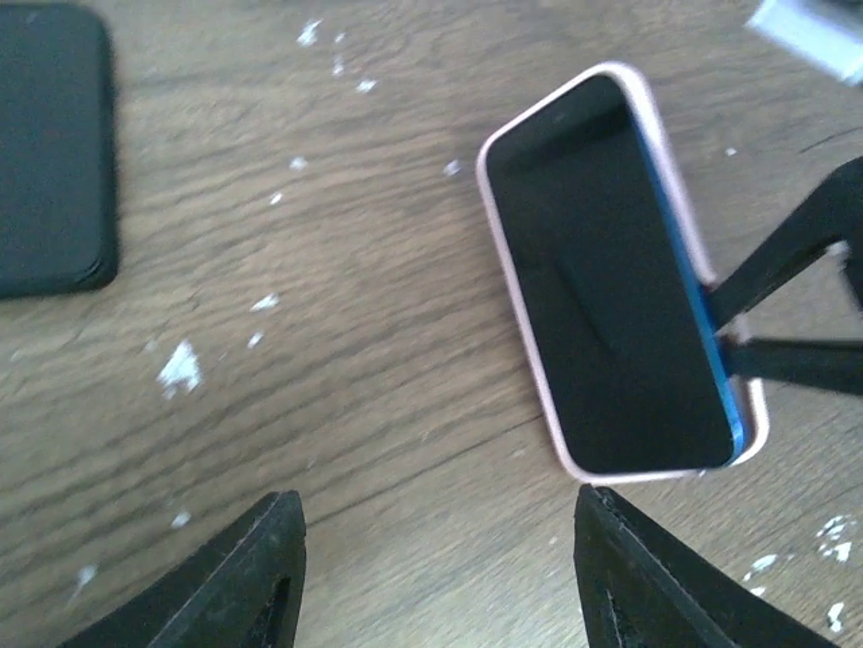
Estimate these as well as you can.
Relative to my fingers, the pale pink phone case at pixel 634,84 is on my right.
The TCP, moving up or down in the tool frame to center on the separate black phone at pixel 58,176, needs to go 3.7 cm up.
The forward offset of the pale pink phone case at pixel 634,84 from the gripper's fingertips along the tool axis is 12.7 cm.
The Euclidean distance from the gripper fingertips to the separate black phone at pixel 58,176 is 22.4 cm.
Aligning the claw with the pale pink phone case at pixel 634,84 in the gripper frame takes 6.7 cm to the right and 7.2 cm up.
